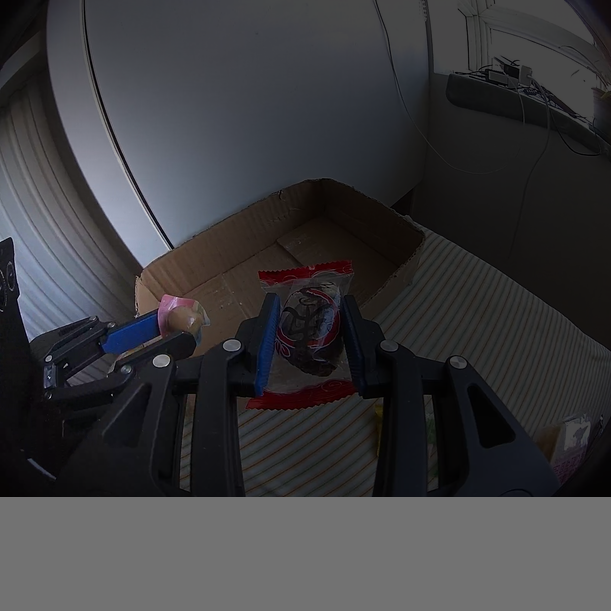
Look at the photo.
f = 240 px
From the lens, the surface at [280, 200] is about 28 centimeters away.
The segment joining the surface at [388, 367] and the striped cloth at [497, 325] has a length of 20 centimeters.
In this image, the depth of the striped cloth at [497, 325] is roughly 17 centimeters.
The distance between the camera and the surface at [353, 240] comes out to 28 centimeters.
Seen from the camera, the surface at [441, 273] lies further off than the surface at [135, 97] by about 9 centimeters.
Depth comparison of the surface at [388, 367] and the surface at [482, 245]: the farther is the surface at [482, 245].
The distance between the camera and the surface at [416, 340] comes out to 18 centimeters.
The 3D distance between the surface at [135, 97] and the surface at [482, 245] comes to 74 centimeters.
